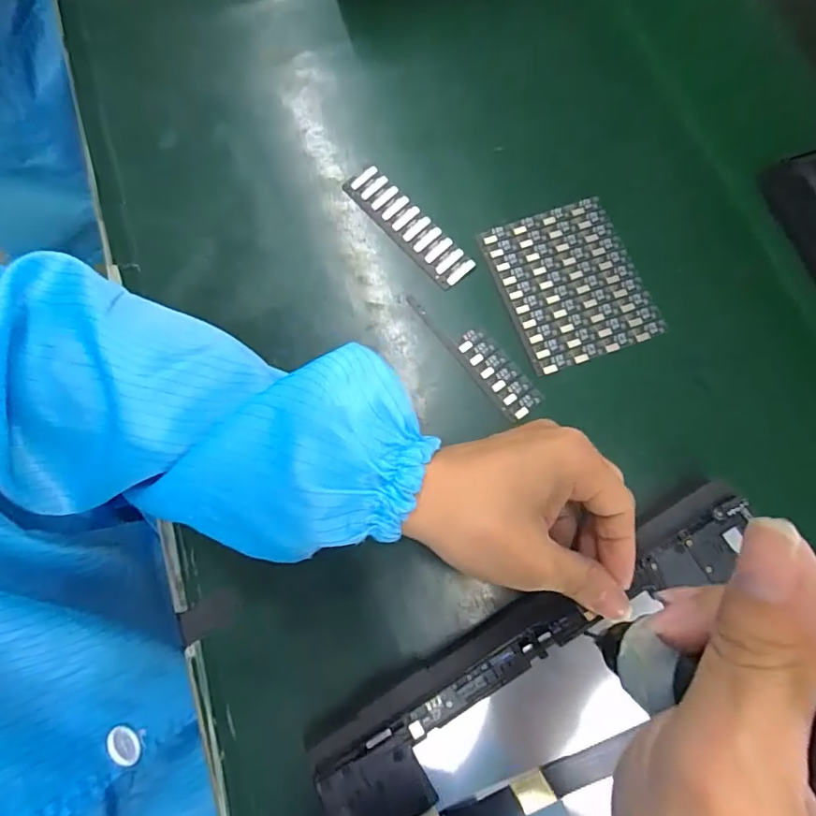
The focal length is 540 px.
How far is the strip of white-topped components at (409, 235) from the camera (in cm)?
33.7
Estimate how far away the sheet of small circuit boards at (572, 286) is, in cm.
32.8
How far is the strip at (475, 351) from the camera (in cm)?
31.7
